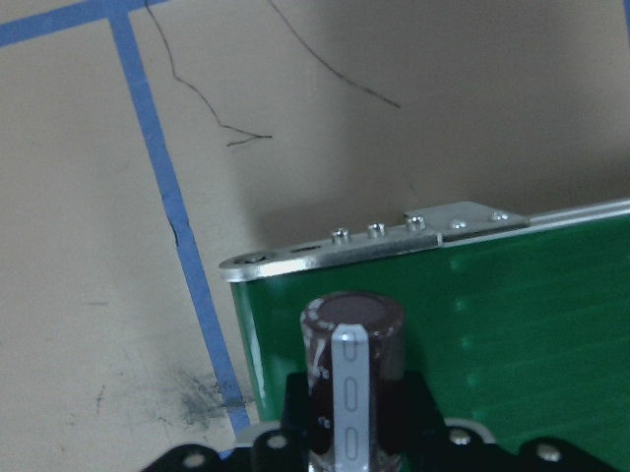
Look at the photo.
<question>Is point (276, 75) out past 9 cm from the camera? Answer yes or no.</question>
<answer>Yes</answer>
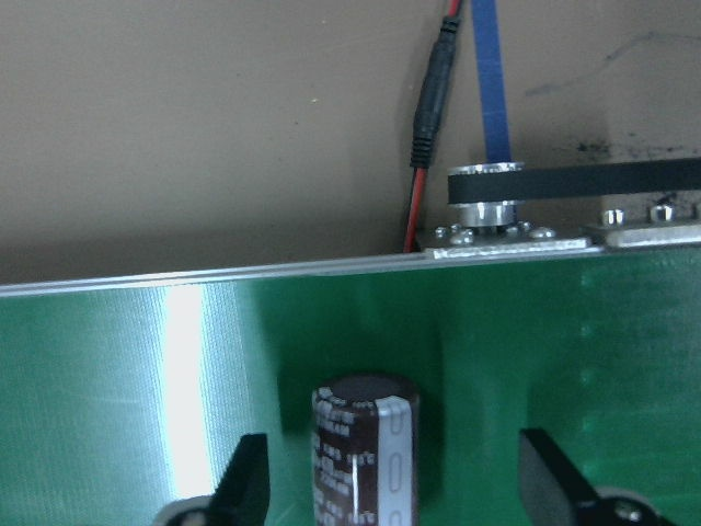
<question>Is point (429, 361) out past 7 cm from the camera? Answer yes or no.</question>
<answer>Yes</answer>
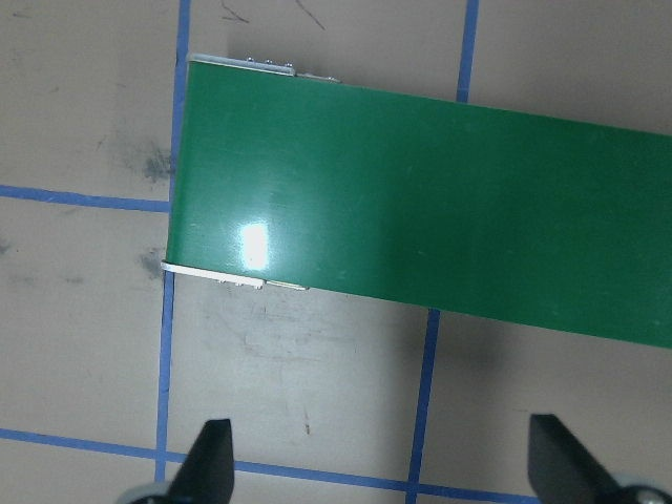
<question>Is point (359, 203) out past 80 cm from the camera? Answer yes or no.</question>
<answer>No</answer>
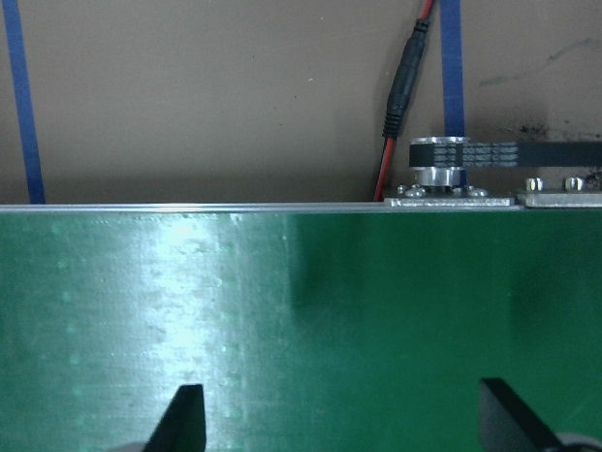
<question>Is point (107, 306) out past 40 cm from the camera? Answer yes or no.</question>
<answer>No</answer>
